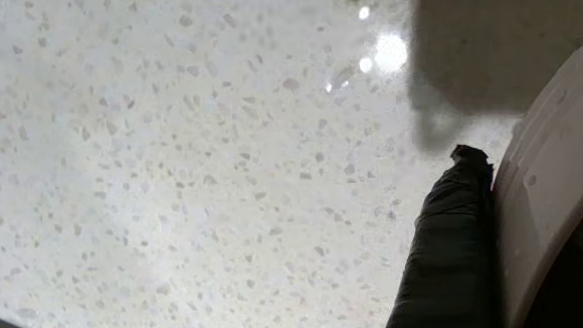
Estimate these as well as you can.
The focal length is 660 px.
Of the two, the point at x=452, y=318 and the point at x=362, y=270, the one nearest the camera is the point at x=452, y=318.
As far as I can tell, the point at x=323, y=148 is 239 millimeters from the camera.
The vector from the point at x=362, y=270 to the point at x=52, y=15 has a length of 139 millimeters.
